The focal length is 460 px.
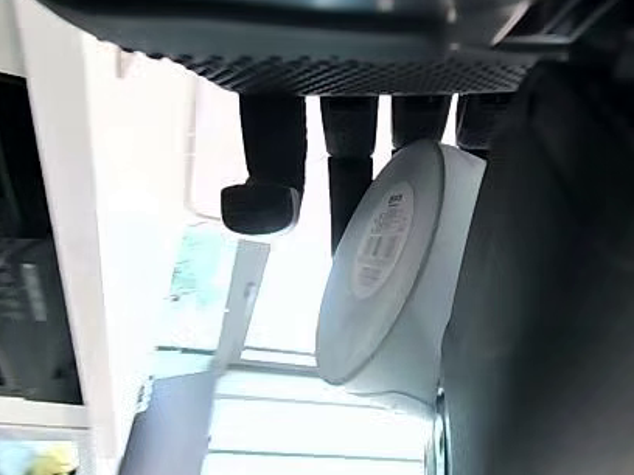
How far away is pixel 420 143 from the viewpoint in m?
0.107

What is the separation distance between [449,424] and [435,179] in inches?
1.85

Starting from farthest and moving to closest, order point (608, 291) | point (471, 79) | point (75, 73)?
point (75, 73) → point (471, 79) → point (608, 291)

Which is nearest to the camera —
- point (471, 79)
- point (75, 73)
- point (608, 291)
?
point (608, 291)

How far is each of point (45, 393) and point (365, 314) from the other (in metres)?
0.866

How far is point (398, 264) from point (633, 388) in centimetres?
5.0

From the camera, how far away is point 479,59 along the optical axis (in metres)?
0.062

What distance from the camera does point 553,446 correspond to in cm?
5.9

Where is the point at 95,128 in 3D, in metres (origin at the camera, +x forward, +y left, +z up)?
(0.402, 0.179, 0.090)

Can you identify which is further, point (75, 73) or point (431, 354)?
point (75, 73)

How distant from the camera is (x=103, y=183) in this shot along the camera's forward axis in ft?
1.494

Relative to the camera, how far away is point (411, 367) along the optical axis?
0.090 meters

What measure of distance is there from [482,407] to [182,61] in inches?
2.63

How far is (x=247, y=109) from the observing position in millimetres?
124

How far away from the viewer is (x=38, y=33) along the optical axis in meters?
0.347

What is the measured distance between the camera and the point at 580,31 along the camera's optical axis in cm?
5.1

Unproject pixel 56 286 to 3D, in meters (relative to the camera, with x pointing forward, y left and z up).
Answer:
(0.596, 0.306, -0.057)

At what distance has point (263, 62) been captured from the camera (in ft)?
0.228

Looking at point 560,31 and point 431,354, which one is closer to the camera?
point 560,31

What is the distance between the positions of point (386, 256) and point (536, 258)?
50mm

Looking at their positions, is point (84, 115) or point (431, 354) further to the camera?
point (84, 115)

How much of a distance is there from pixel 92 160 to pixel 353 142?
345 mm

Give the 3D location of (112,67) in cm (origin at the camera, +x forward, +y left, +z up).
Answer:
(40.3, 16.6, 14.1)
